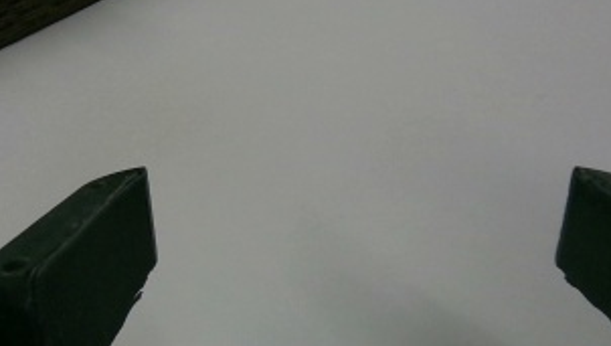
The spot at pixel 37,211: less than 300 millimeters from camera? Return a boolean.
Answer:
true
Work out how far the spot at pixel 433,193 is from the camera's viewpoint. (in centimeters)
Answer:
17.2 centimeters
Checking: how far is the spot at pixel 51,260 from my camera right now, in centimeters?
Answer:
5.9 centimeters
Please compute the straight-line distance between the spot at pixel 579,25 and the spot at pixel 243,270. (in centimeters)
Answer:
21.6 centimeters
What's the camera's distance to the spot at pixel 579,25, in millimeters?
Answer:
229 millimeters
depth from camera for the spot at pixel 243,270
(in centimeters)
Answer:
16.5 centimeters
